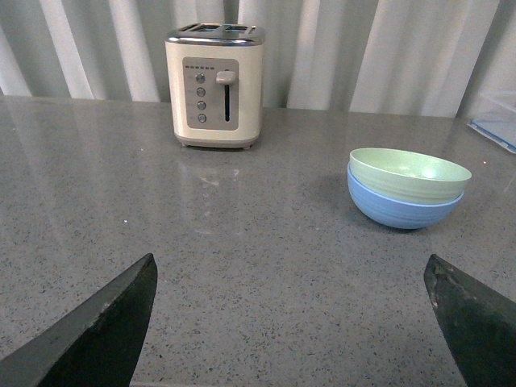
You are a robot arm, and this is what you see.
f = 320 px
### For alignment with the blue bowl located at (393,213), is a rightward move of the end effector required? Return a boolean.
True

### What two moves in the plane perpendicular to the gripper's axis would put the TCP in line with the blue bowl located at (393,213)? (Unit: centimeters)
14.0 right and 12.1 down

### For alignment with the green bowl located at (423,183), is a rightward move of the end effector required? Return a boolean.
True

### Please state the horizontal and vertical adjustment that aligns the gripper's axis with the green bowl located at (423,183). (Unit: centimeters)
16.2 right and 8.2 down

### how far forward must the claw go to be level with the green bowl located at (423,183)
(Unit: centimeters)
21.5

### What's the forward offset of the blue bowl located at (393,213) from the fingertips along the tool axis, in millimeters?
219

